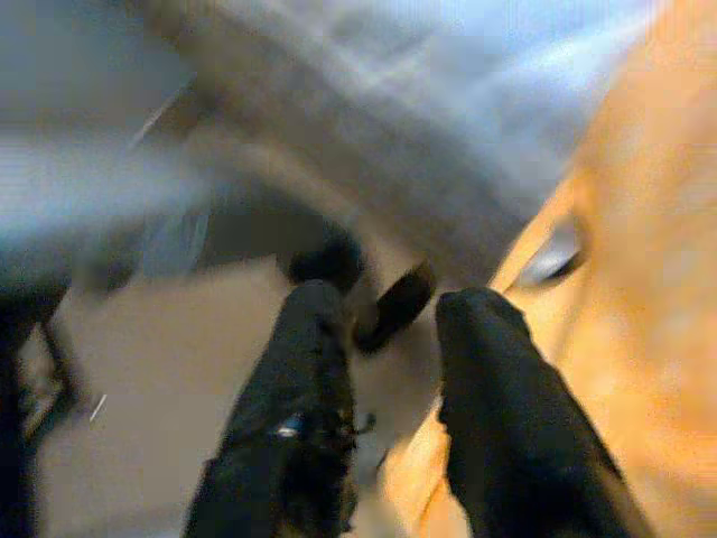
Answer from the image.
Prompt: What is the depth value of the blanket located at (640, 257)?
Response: 0.18 m

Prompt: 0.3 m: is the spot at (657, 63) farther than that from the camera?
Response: no

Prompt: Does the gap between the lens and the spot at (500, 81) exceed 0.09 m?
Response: yes

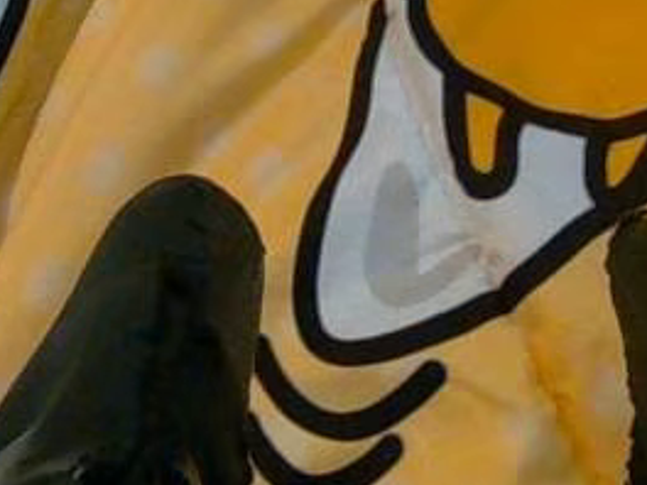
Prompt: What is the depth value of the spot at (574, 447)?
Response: 0.20 m

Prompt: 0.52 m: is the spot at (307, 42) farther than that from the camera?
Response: no

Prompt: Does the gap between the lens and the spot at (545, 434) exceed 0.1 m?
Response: yes

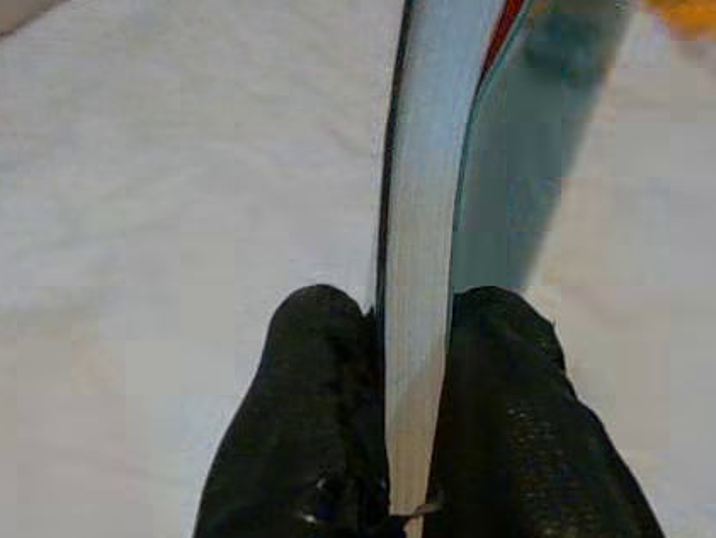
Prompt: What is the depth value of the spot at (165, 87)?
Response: 0.67 m

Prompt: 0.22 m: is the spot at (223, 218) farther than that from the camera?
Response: yes

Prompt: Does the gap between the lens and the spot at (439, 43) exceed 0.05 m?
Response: yes

